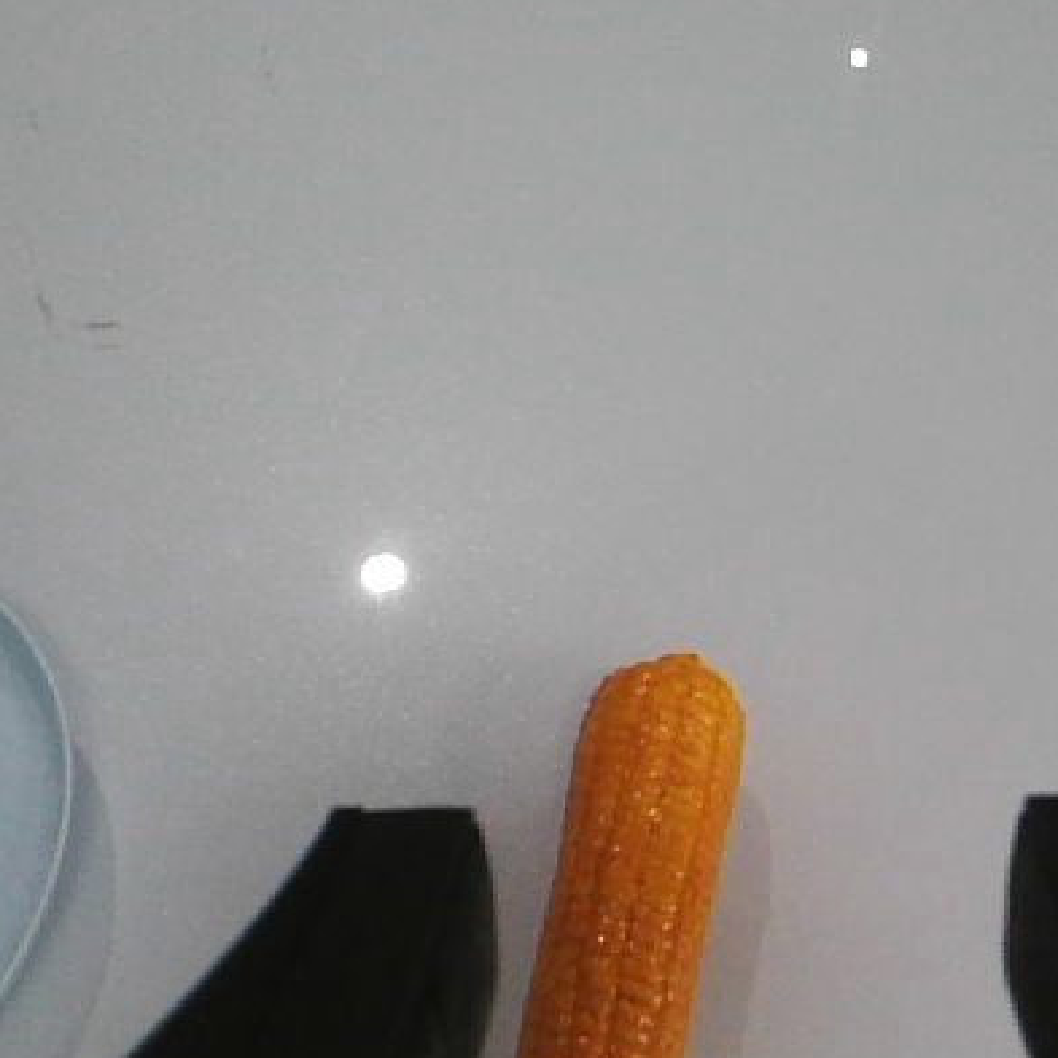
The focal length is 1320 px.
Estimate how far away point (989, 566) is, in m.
0.419
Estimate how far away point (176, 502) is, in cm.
41.2
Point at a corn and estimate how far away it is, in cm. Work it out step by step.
Position in the image: (663, 730)
Opposite edges: (547, 921), (700, 952)
Size in pixels = sqrt((700 - 547)^2 + (952 - 921)^2) = 156 px
Real size ≈ 3.8 cm
Distance from the camera = focal length * real size / size in pixels = 1320 * 3.8 / 156 = 32.2 cm
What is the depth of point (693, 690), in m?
0.342
